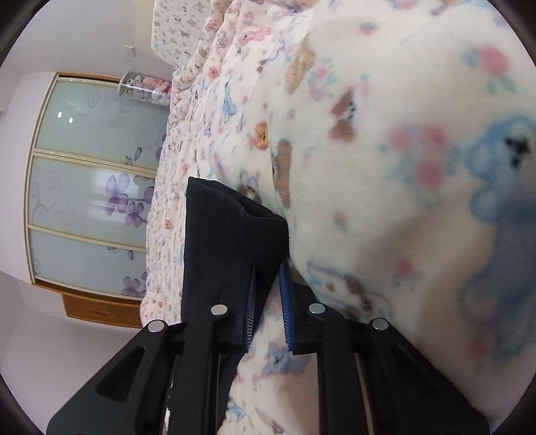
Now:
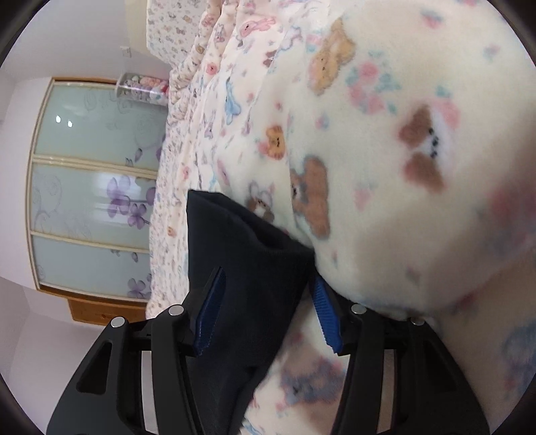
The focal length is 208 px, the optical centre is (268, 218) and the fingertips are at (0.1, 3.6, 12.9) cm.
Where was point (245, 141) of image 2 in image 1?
[239, 136]
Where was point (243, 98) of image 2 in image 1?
[238, 100]
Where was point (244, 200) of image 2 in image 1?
[236, 186]
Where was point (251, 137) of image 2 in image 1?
[243, 132]
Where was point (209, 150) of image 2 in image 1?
[208, 146]
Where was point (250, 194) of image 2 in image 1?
[241, 182]
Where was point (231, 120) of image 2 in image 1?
[228, 119]
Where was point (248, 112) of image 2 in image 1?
[241, 112]
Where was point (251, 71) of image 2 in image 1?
[246, 77]
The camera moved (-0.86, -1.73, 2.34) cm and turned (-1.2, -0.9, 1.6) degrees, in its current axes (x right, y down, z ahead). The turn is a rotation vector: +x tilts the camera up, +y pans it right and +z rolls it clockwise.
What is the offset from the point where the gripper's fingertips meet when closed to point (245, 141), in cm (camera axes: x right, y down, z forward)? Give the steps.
Same point in image 1: (239, 136)
Lens distortion: small
With the camera's turn undone = (239, 136) rotated by (1.2, 0.9, -1.6) degrees = (240, 132)
Disparity in y = 132 - 141 = -9 px, too small to triangulate
Depth by eye ~ 15.3 cm
Right of the camera ~ -1.8 cm
Down from the camera ~ -6.0 cm
From the fingertips = (right, down, depth) - fingertips = (-1.8, -6.0, 15.3) - (0.1, 3.6, 12.9) = (-1.9, -9.6, 2.4) cm
Between the fingers? no
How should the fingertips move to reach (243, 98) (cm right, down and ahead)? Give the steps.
Same point in image 1: (238, 100)
Lens distortion: too large to triangulate
Depth by eye ~ 16.2 cm
Right of the camera ~ -2.2 cm
Down from the camera ~ -10.7 cm
From the fingertips = (right, down, depth) - fingertips = (-2.2, -10.7, 16.2) - (0.1, 3.6, 12.9) = (-2.3, -14.3, 3.3) cm
Between the fingers? no
